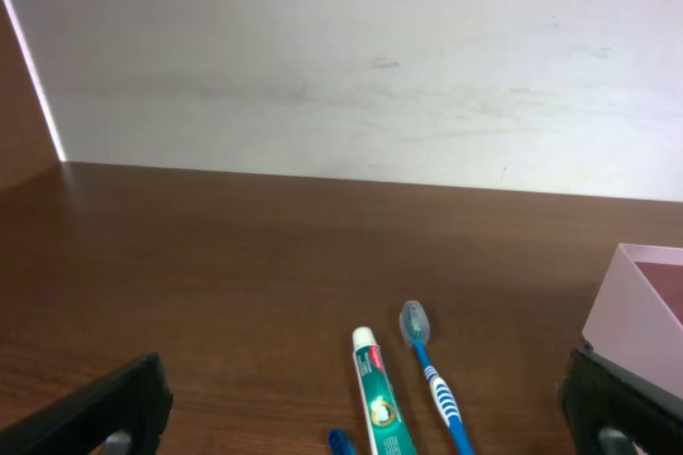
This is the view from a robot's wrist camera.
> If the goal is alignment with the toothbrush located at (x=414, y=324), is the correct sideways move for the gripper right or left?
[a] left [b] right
[b]
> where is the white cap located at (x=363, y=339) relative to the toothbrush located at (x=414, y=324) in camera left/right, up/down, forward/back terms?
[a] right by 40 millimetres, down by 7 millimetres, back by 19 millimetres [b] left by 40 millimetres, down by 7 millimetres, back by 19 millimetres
[b]
